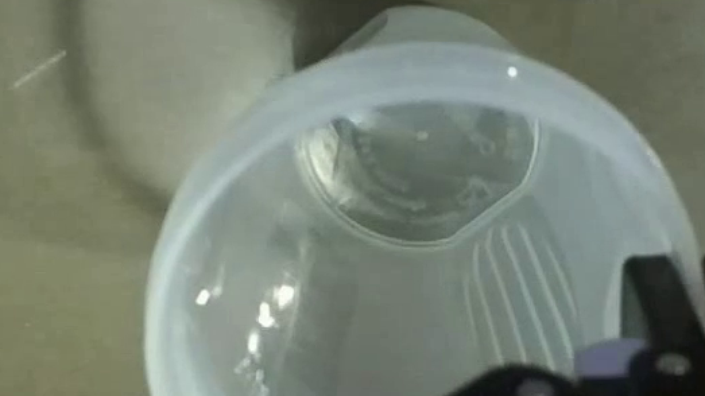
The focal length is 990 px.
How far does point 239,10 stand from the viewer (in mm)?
280

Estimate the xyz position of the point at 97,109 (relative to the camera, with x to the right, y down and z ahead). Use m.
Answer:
(-0.069, -0.024, 0.289)

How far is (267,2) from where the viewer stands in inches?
10.97

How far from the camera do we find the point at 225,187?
168 millimetres

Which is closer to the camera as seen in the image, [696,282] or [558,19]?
[696,282]

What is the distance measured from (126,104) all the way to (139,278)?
5.2 cm

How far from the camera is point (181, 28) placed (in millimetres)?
282

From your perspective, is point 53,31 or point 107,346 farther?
point 107,346

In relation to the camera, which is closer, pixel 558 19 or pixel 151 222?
pixel 558 19

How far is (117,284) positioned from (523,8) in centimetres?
14.3

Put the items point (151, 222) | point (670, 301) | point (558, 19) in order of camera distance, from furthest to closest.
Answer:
point (151, 222) > point (558, 19) > point (670, 301)

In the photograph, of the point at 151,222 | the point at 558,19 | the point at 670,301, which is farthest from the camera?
the point at 151,222

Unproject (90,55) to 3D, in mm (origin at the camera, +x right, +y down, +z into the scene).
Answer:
(-69, -38, 285)

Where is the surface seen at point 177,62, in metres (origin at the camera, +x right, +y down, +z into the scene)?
(-0.047, -0.037, 0.284)

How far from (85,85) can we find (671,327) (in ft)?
0.648

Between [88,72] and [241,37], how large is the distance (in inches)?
1.67

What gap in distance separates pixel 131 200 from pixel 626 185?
16.9cm

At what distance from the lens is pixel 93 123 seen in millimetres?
290

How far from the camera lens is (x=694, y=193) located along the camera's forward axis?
0.291 meters

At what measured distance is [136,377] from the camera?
0.314 metres

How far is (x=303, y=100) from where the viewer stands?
16.1 cm

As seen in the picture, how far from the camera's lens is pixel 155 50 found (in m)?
0.284

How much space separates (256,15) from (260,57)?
1.1 cm
